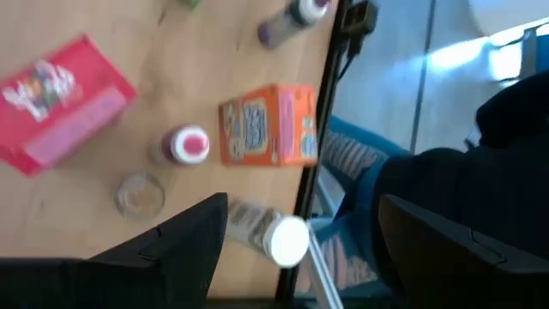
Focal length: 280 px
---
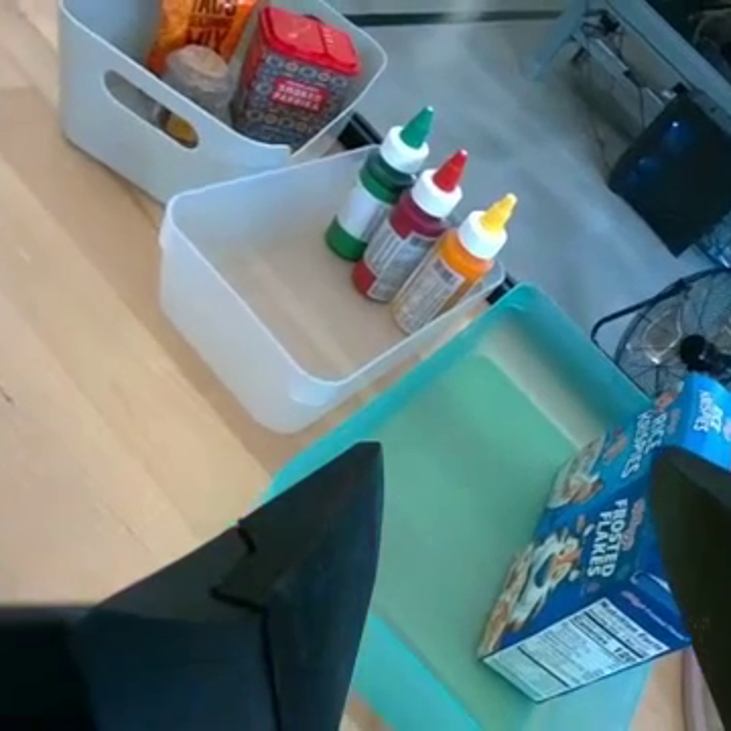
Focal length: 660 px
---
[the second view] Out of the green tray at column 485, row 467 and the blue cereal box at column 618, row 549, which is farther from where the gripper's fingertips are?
green tray
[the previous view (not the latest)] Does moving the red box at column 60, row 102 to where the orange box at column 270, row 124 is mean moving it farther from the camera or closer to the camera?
farther
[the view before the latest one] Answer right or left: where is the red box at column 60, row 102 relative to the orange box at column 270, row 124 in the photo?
left
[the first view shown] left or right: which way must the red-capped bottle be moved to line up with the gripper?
right
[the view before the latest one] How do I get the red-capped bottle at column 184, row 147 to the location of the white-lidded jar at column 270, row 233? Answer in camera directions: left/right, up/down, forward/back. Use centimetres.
6.4 right, 7.6 down, 4.0 forward
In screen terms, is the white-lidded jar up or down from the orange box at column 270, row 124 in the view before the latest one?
down
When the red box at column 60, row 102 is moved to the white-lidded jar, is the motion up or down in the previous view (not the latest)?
down
